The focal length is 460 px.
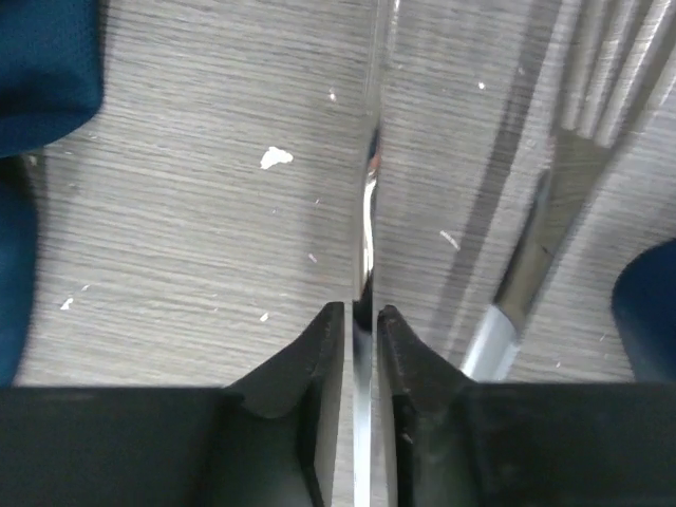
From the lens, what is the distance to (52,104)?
144mm

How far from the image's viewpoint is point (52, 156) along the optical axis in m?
0.159

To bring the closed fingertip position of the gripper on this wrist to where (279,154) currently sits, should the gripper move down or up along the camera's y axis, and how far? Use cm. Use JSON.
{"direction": "up", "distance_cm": 5.2}

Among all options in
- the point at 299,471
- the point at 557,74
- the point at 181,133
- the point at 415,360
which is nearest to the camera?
the point at 299,471

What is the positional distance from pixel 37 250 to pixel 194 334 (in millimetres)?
64

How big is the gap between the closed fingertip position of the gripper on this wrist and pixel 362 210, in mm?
35

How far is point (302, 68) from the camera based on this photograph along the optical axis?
0.138 metres

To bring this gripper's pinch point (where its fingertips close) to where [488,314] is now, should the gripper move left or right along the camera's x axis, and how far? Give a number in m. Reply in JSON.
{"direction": "right", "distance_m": 0.050}

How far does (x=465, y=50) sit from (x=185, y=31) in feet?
0.269

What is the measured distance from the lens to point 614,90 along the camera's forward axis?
130 millimetres

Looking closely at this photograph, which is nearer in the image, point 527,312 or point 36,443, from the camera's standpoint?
point 36,443

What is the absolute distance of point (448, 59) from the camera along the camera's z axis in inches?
5.20

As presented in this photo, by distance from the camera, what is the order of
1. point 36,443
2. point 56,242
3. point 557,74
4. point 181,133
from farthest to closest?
point 56,242
point 181,133
point 557,74
point 36,443

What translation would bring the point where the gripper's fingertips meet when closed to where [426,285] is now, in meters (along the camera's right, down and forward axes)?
(0.026, -0.008, 0.016)

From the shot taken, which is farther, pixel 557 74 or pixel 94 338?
pixel 94 338

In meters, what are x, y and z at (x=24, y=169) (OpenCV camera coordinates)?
(-0.107, -0.029, 0.163)

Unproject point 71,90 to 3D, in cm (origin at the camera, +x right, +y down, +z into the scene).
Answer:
(-8.1, -5.0, 14.4)

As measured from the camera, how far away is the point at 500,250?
156 millimetres

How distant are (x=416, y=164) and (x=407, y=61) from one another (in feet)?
0.101

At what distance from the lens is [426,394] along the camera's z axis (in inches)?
2.97

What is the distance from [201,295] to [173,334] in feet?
0.078

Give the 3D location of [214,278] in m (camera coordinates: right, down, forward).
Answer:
(-0.045, 0.009, 0.173)

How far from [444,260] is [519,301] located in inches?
1.29

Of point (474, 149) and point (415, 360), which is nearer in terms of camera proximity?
point (415, 360)

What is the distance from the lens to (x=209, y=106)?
146 mm

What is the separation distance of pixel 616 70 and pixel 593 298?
0.078m

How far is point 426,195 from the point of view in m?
0.151
